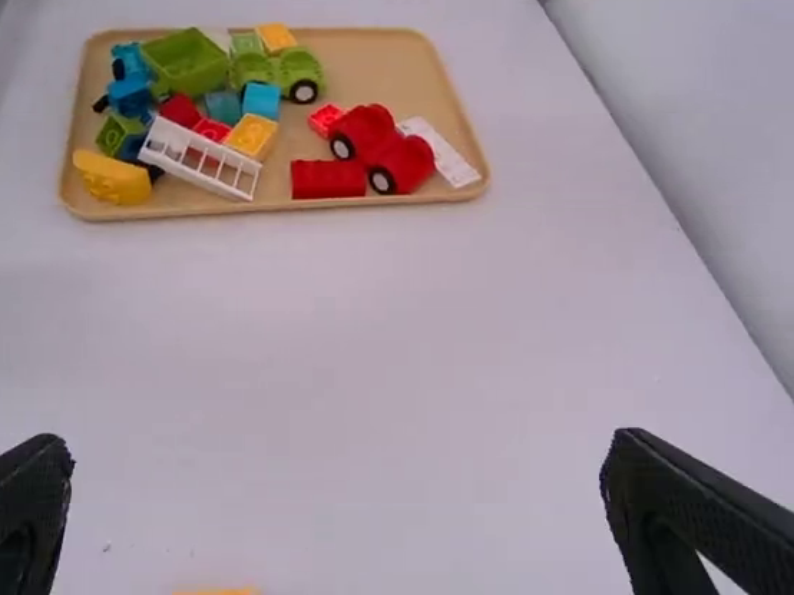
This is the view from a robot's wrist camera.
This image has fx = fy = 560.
**Which way, right or left in the camera's view, would the red block at (x=314, y=178) move if kicked on the side turned away from the yellow block at (x=121, y=182)?**
Left

**If this photo were rotated 90 degrees counterclockwise, would the red block at (x=314, y=178) be above or below the yellow block at (x=121, y=182)?**
Above

